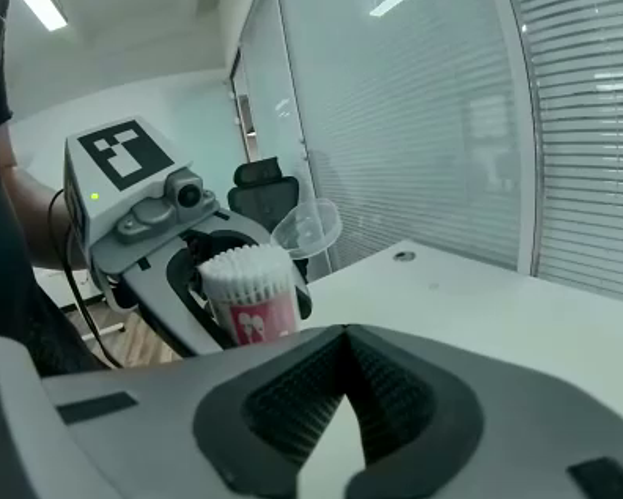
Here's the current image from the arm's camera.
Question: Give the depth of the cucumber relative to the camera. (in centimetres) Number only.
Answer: Cucumber not found

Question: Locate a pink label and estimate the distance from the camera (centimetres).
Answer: (252, 314), 13.0 centimeters

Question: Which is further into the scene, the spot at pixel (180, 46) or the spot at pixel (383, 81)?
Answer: spot at pixel (180, 46)

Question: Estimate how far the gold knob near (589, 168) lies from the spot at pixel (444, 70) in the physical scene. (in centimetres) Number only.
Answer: Not in view

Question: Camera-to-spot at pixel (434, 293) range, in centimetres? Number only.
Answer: 47.6

